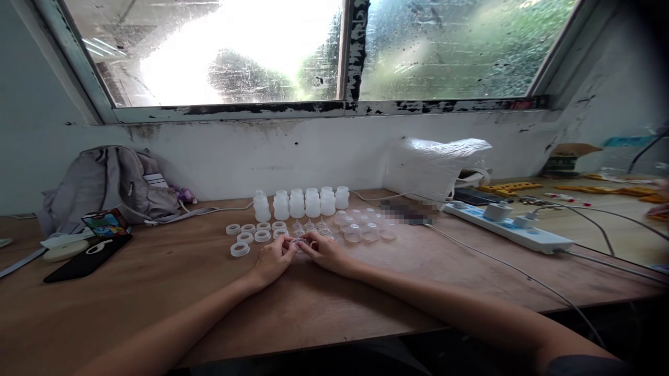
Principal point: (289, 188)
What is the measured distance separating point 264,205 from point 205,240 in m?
0.208

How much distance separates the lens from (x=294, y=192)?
21.98 inches

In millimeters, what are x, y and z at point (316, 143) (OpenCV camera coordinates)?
(112, -244, 676)

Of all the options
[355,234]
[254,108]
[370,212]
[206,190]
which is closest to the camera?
[355,234]

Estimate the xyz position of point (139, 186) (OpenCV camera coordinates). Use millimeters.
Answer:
(-526, -9, 583)

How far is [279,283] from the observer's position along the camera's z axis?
0.317 m

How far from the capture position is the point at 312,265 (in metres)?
0.346

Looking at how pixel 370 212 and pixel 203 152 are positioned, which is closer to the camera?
pixel 370 212

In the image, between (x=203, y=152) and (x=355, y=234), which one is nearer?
(x=355, y=234)

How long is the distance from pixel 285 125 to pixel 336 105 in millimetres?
231

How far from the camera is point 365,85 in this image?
12.214 ft

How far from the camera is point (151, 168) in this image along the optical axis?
620mm

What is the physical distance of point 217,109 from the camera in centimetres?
62.1

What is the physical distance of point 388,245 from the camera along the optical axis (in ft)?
1.332

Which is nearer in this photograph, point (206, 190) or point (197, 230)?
point (197, 230)

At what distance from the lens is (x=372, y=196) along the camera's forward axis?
707 mm

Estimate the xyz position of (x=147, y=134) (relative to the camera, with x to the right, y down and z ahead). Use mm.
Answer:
(-516, -264, 606)

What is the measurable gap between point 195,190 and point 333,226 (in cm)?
61.0

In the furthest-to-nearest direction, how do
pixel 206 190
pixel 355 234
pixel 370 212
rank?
pixel 206 190 → pixel 370 212 → pixel 355 234

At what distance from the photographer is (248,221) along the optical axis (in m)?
0.548

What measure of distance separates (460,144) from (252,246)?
2.372 feet

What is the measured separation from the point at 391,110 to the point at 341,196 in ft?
1.871

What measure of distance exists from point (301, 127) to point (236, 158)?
30.5 cm
